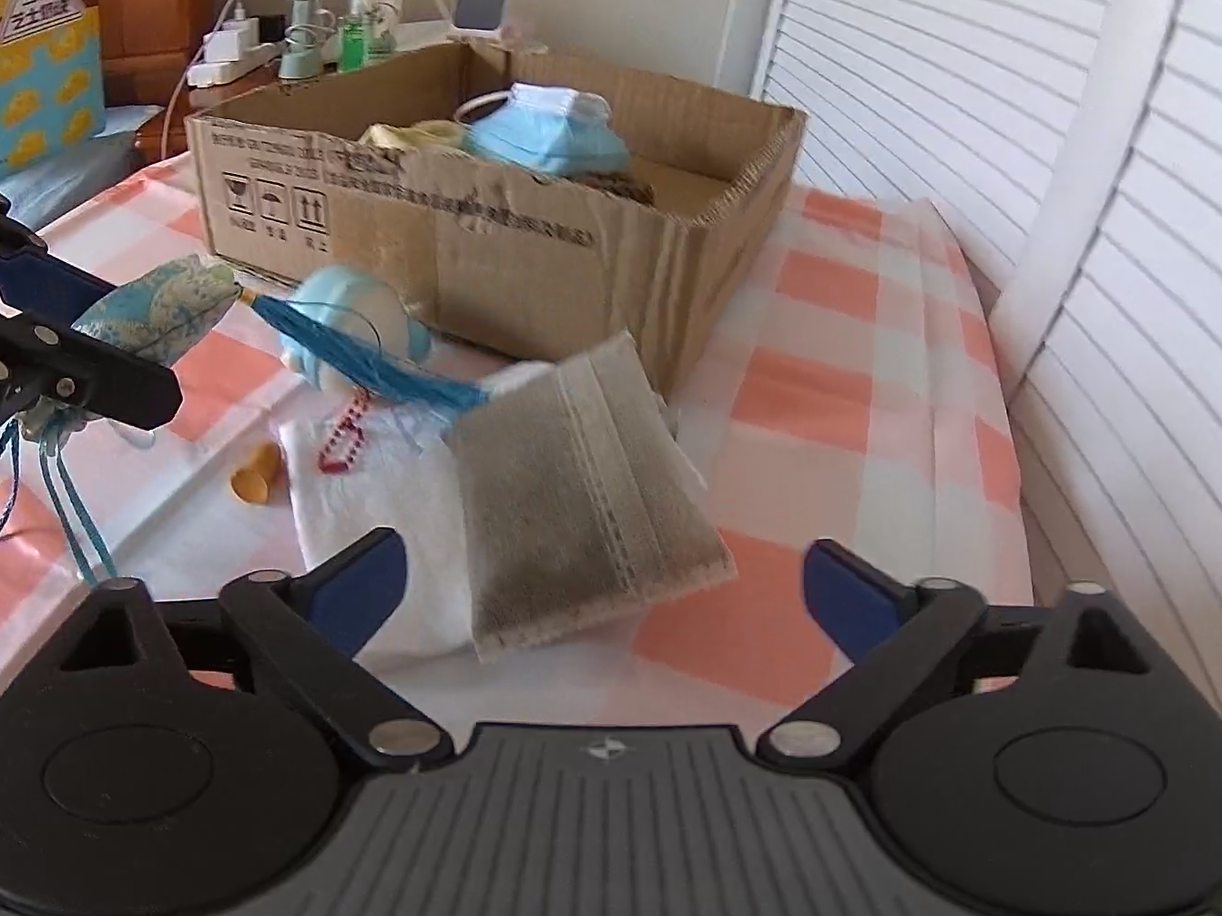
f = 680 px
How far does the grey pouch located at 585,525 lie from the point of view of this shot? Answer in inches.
6.5 in.

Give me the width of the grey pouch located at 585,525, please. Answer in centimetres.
6.2 cm.

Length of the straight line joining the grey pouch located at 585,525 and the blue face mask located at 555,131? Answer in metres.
0.247 m.

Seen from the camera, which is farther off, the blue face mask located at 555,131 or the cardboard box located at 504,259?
The blue face mask.

